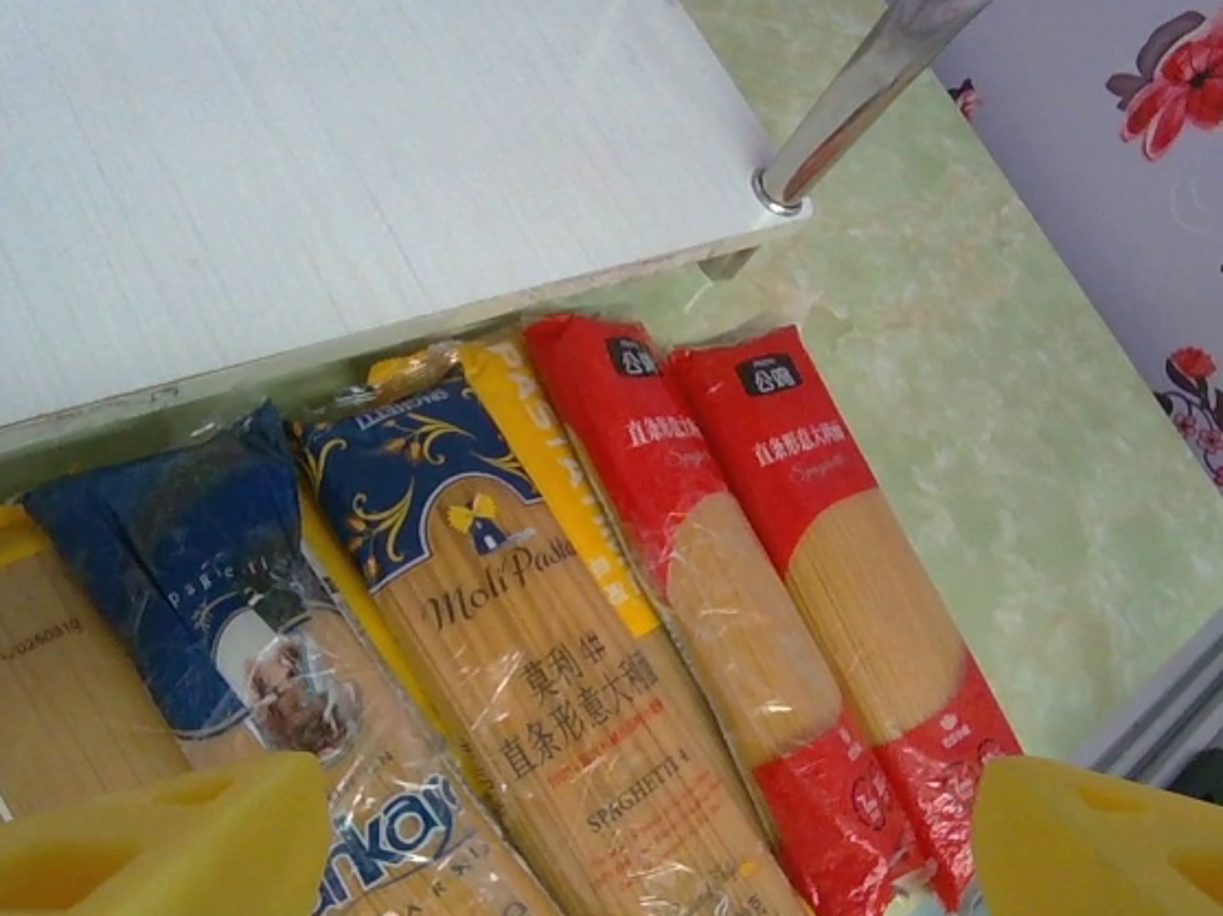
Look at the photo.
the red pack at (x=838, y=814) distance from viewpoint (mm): 333
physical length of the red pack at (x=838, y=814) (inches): 10.8
